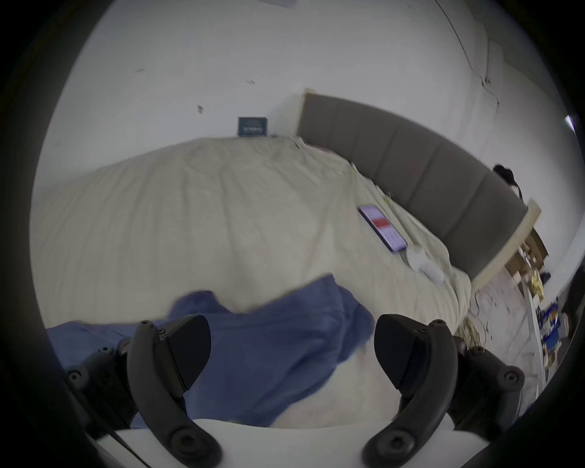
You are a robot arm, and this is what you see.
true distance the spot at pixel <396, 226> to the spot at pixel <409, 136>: 30 centimeters
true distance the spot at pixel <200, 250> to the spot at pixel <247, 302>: 13 centimeters
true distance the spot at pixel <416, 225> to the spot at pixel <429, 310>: 26 centimeters
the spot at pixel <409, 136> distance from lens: 41 centimeters
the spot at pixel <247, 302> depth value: 24 centimeters
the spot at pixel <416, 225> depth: 44 centimeters
